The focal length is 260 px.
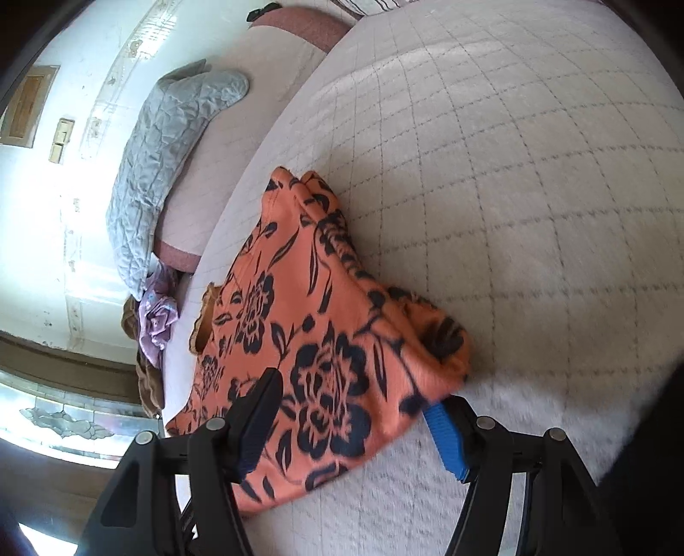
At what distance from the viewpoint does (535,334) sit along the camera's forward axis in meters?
0.092

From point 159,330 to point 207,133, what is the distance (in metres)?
0.543

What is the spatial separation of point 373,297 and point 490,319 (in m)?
0.056

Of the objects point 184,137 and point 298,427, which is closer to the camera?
point 298,427

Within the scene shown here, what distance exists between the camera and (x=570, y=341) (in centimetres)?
8.0

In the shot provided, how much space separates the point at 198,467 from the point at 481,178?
0.175m

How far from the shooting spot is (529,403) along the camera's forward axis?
0.088 metres

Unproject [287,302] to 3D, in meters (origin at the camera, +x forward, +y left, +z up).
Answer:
(0.180, 0.042, -0.002)

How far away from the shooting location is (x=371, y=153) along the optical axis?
0.199 m

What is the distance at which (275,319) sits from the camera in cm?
18.6

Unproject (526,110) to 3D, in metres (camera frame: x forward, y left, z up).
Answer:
(0.100, -0.108, 0.115)

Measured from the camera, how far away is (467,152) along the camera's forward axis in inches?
5.12

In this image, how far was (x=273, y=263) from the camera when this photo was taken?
210 mm

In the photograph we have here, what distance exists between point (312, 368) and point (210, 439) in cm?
8.1

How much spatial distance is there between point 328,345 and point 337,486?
104 millimetres

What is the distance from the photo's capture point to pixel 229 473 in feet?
0.198

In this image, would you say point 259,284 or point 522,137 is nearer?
point 522,137

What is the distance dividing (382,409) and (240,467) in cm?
6.1

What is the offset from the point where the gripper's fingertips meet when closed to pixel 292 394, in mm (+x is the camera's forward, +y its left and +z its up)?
(22, 35, -21)

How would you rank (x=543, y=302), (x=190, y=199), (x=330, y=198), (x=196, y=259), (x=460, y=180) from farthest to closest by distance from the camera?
(x=196, y=259) → (x=190, y=199) → (x=330, y=198) → (x=460, y=180) → (x=543, y=302)

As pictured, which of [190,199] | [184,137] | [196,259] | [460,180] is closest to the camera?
[460,180]

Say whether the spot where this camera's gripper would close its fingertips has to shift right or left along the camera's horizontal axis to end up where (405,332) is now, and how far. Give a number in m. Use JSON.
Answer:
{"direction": "right", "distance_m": 0.022}

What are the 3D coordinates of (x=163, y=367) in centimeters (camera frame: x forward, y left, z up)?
(68.5, 60.2, -22.0)

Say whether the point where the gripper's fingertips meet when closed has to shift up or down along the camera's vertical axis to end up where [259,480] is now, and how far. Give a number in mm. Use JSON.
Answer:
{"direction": "down", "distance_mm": 100}

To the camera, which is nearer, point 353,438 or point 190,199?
point 353,438

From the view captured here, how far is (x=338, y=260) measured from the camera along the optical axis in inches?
5.49

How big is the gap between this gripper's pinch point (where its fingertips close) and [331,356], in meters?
0.013
